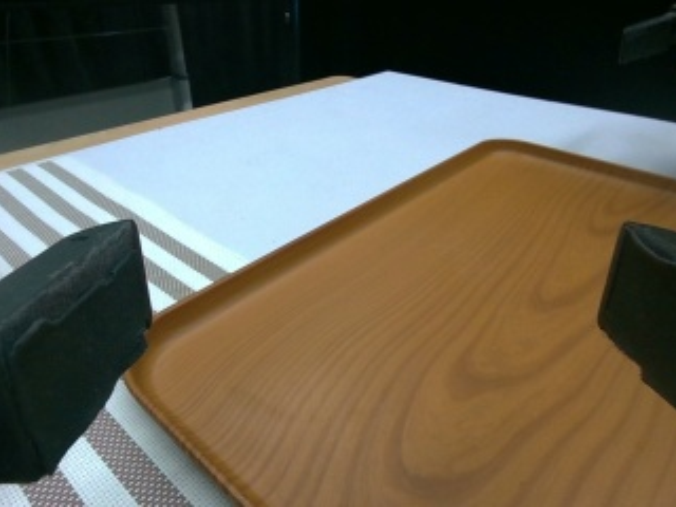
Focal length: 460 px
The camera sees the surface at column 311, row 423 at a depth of 0.171 metres.
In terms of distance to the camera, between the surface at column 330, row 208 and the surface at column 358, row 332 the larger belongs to the surface at column 330, row 208.
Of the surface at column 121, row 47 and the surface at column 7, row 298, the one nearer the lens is the surface at column 7, row 298.
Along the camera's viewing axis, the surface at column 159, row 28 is 1.713 metres out.
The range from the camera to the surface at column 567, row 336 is 0.214 metres.
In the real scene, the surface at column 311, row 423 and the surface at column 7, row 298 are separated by 0.128 metres, point to point.
